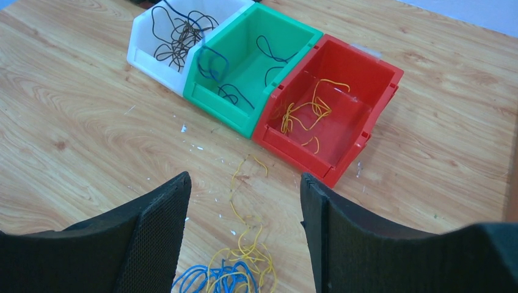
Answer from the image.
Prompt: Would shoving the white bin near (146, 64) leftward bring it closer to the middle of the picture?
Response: No

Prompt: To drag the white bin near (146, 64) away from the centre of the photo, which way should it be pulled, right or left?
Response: Left

